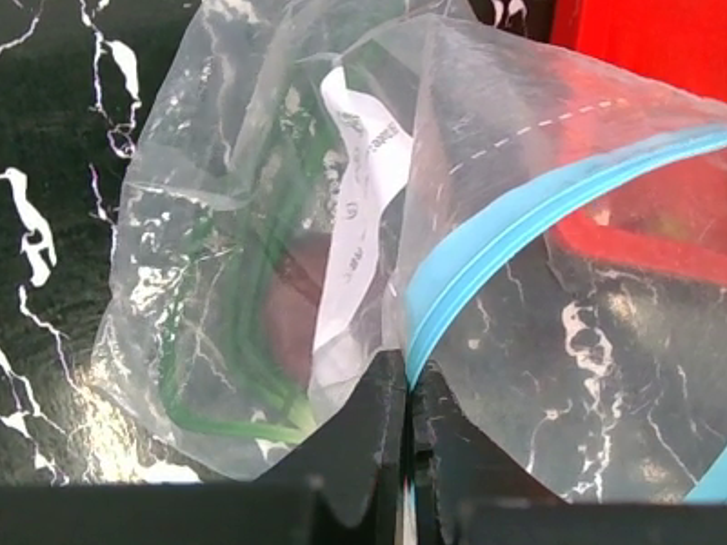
Q: Check whether the distance from the camera to the point at (191, 282) is below 14 cm. (yes/no)
A: No
Q: Could you work out the distance between the point at (191, 282) and the point at (151, 422)? Answer in cm. Leave out the unit.
A: 6.6
Q: Depth-wise, which is further back, the point at (353, 491) or the point at (151, 422)?
A: point at (151, 422)
Q: What's the camera's distance to the point at (284, 382)? Answer in cm. Leave out the unit.
A: 33.9
Q: How far back from the lens is the point at (9, 168)? Answer in cm. Leave out the unit.
A: 32.1
Q: Kindly provide the distance between the point at (284, 382) and the point at (9, 168). Answer in cm. Leave out the unit.
A: 15.3
Q: How far is the point at (140, 57) from where the picture was taken? Answer in cm. Leave out the unit.
A: 33.1
Q: Need depth of the point at (251, 382) from the camera. Answer in cm. Leave out the unit.
A: 33.8
